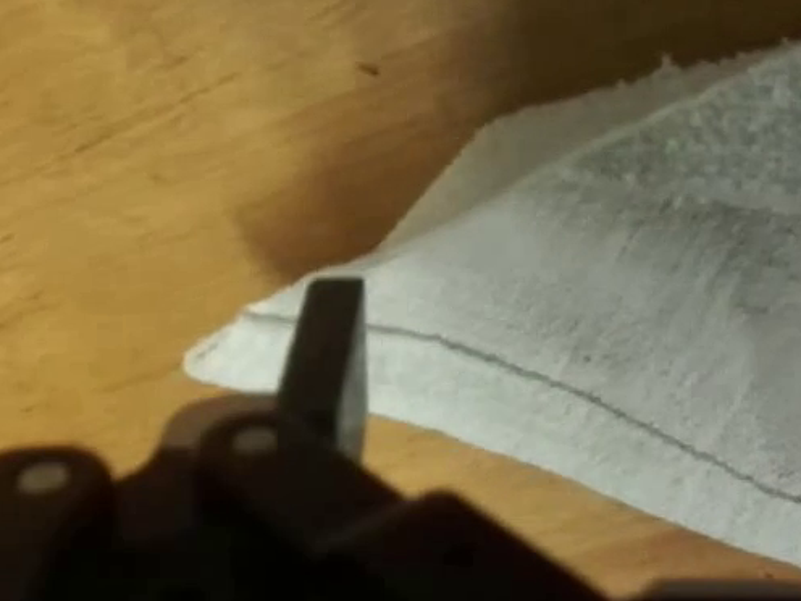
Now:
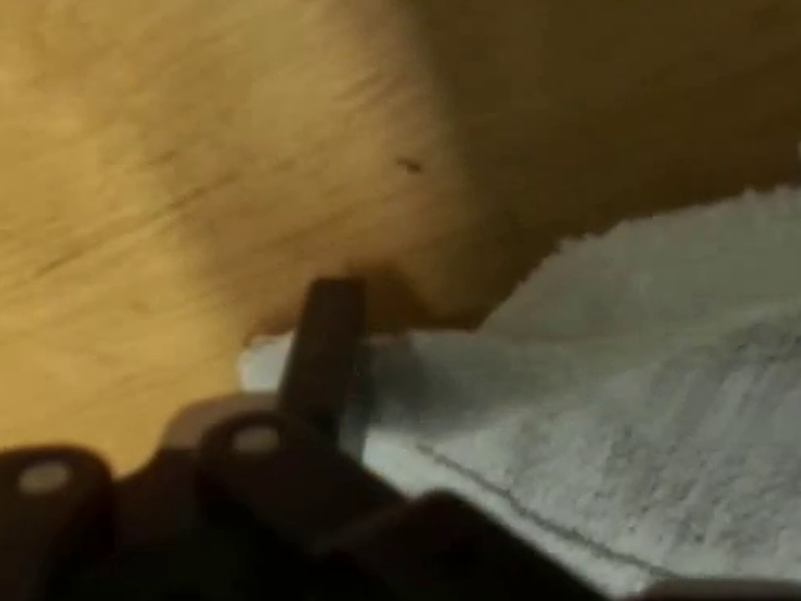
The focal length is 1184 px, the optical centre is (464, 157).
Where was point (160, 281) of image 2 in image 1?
[173, 158]
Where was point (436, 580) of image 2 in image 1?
on the gripper
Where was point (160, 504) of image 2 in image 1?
on the gripper
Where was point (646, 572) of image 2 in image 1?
[548, 385]
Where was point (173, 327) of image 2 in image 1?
[183, 194]
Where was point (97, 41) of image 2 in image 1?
out of view
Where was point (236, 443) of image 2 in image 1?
on the gripper
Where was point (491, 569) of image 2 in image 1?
on the gripper
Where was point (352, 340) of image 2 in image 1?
on the gripper
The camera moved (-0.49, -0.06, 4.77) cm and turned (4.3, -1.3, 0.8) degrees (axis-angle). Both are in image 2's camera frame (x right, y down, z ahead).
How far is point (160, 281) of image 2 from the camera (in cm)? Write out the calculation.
Match in image 1: (173, 158)
Lens distortion: small
Corrected for the turn = (173, 158) rotated by (-4.3, 1.3, -0.8) degrees = (201, 251)
Shift in x = 201 − 160 = 41 px
Pixels from centre = 201 − 464 = -263 px
Depth = (focal length × move right − pixels from centre × move ahead) / shift = (1184 × (-0.49) − (-263) × 4.77) / 41 = (-580.16 − (-1254.51)) / 41 = 674.35 / 41 = 16.4 cm
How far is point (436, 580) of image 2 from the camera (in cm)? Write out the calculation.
Match in image 1: it moves with the camera, so can't triangulate
Depth by eye ≈ 8.8 cm
